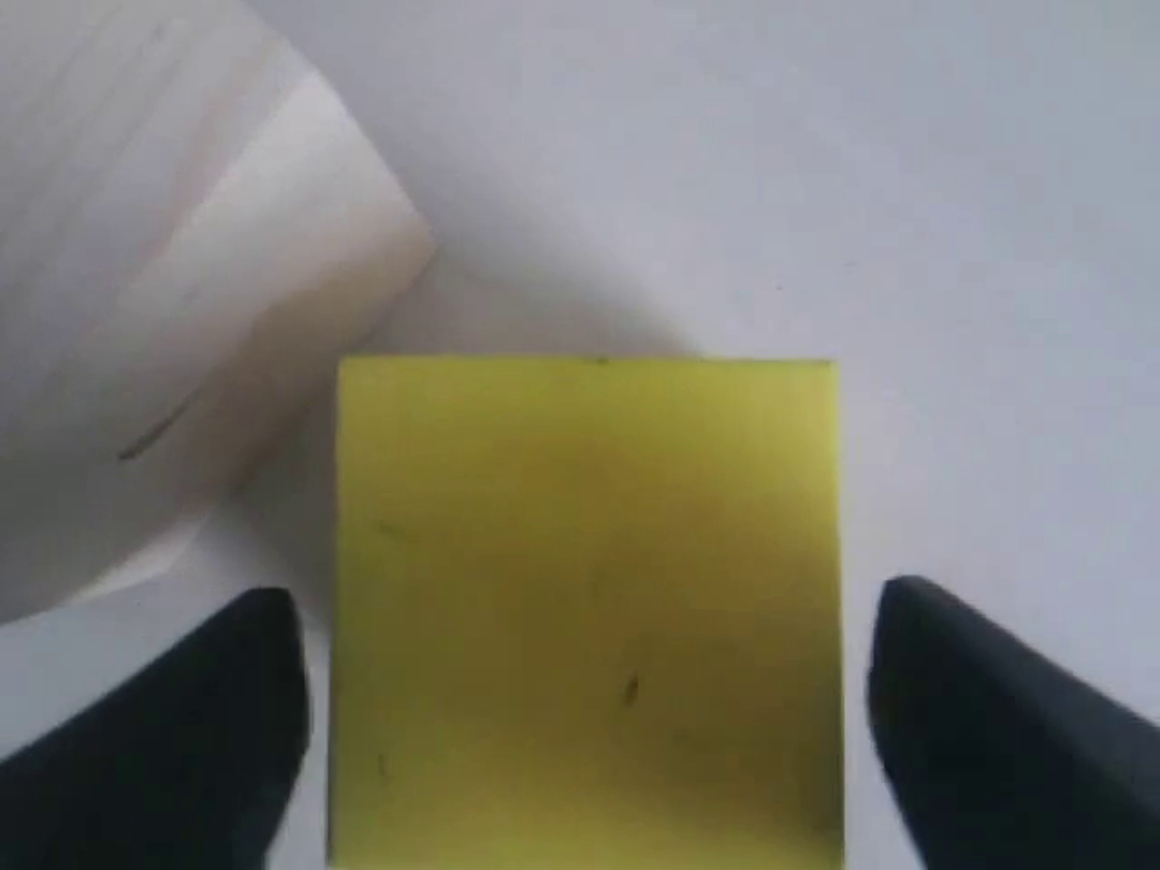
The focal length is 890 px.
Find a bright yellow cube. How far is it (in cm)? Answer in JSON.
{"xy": [589, 624], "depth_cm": 10.6}
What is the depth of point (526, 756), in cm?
10.4
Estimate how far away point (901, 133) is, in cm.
17.4
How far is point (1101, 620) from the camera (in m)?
0.168
